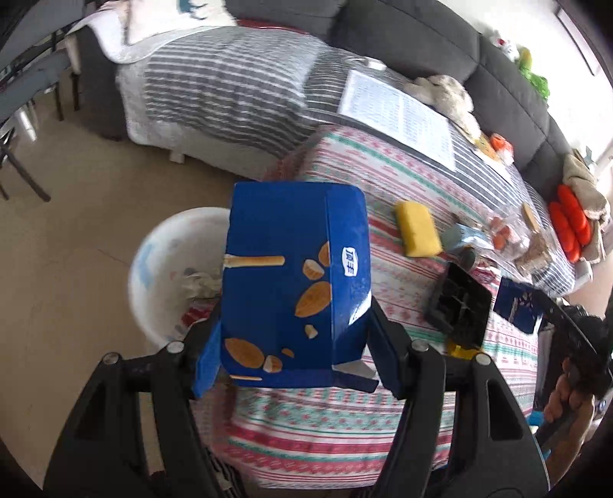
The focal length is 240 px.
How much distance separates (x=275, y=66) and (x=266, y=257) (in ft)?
1.60

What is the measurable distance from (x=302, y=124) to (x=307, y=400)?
472 mm

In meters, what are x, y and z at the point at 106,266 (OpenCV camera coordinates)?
(-0.504, 0.065, 0.472)

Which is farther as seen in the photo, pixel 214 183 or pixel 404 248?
pixel 214 183

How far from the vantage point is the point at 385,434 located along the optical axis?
0.650 feet

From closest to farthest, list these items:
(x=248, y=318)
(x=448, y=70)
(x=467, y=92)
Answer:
(x=248, y=318) < (x=448, y=70) < (x=467, y=92)

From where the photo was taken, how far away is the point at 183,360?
0.228 ft

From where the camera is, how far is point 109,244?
1.631 feet

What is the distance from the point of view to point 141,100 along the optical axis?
0.44 metres

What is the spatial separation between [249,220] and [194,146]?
1.937ft

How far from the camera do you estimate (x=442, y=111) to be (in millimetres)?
523

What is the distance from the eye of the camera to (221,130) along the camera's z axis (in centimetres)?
50.2

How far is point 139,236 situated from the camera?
0.54m

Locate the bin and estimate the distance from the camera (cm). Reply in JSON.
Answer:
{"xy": [172, 276], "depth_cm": 32.8}

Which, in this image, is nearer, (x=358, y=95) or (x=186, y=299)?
(x=186, y=299)

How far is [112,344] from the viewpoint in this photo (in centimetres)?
39.7

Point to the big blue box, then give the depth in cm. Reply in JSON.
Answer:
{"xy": [295, 280], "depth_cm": 10.0}

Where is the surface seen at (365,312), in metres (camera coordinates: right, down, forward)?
(0.030, 0.031, 0.099)

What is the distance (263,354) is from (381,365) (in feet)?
0.16
